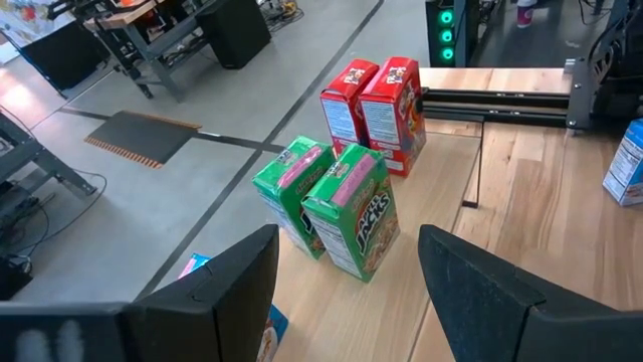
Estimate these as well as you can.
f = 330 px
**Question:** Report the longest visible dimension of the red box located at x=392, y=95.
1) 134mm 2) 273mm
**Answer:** 1

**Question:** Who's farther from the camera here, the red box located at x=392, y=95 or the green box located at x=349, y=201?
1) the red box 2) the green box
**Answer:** 1

